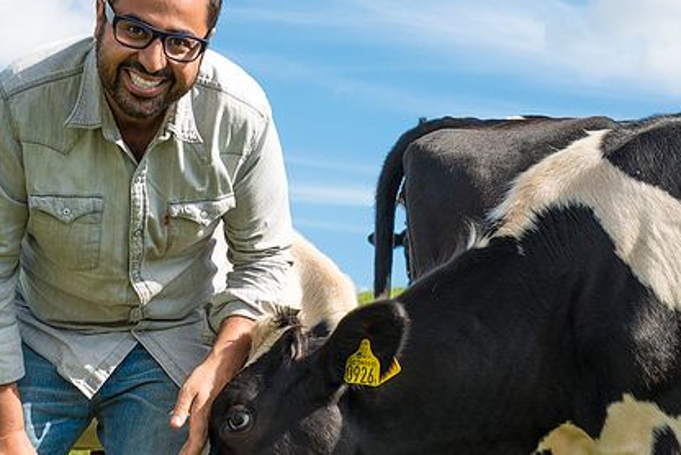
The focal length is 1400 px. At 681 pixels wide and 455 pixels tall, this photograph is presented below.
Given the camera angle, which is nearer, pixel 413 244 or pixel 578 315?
pixel 578 315

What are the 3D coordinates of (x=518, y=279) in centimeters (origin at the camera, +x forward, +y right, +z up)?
(471, 59, -17)

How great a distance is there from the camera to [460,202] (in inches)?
249

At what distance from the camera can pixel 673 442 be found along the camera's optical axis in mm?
4437

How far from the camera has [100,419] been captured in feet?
15.7

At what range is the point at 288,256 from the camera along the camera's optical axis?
16.3ft

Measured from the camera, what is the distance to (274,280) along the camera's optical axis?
189 inches

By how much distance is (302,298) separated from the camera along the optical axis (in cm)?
848

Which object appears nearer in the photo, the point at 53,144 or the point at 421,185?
the point at 53,144

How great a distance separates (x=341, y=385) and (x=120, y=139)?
1.08m

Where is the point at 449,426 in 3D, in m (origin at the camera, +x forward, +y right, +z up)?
(4.65, 0.36, -0.66)

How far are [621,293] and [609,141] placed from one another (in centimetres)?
69

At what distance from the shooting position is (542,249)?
473 cm

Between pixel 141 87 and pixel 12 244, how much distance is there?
74 centimetres

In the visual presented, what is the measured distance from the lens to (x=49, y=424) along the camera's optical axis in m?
4.61

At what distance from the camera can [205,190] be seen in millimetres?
4669

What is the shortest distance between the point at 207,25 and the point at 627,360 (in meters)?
1.69

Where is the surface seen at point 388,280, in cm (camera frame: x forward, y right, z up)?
(680, 23, -26)

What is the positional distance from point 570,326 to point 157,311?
1.38 metres

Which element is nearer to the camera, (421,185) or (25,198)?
(25,198)

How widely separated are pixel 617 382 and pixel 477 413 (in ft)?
1.55
